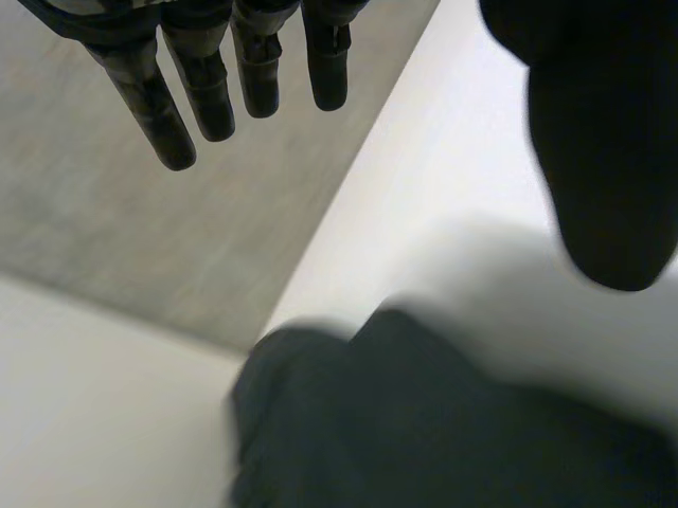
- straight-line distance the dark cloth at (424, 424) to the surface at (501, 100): 0.30 meters.
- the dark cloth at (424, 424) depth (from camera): 0.17 meters.
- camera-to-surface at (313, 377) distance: 0.29 meters.
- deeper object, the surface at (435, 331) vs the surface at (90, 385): The surface at (90, 385).
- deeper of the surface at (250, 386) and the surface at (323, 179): The surface at (323, 179).
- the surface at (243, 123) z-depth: 0.61 meters.
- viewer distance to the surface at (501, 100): 0.36 meters.
